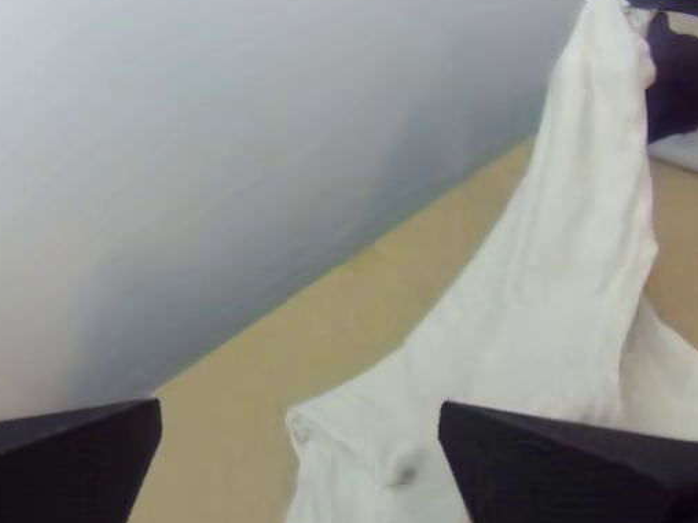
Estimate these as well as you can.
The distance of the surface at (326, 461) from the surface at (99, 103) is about 44.3 centimeters.
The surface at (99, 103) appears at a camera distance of 45.8 centimeters.
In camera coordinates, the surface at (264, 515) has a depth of 36.5 centimeters.
